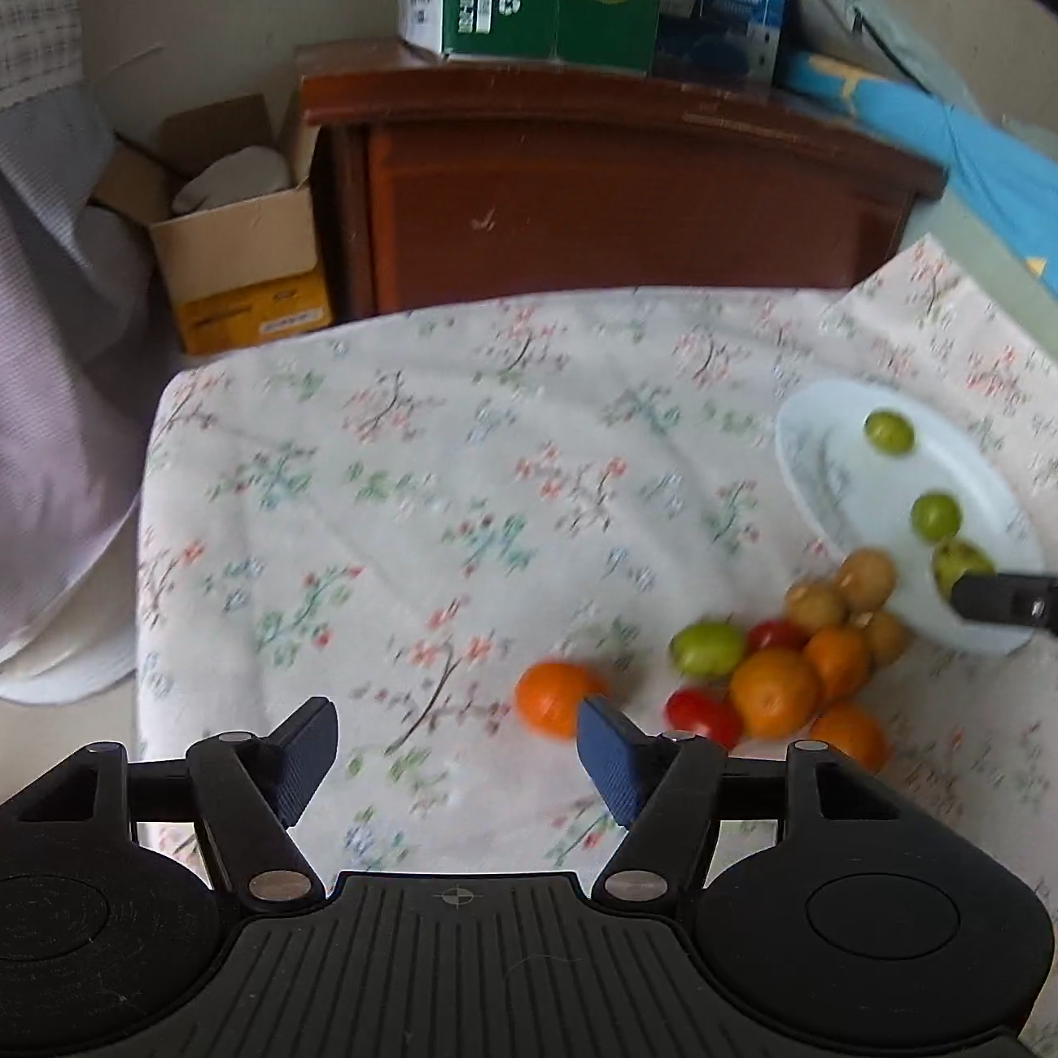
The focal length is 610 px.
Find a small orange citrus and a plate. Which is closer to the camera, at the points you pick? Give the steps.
Small orange citrus: at (550, 692), depth ≈ 20.6 cm
Plate: at (858, 494), depth ≈ 28.8 cm
Depths: 20.6 < 28.8
Answer: small orange citrus
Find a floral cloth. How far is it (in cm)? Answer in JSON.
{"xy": [383, 516], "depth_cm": 27.4}
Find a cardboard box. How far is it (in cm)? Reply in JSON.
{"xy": [243, 273], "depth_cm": 41.5}
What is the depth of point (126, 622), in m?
0.53
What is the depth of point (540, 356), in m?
0.35
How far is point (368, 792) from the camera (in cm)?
19.9
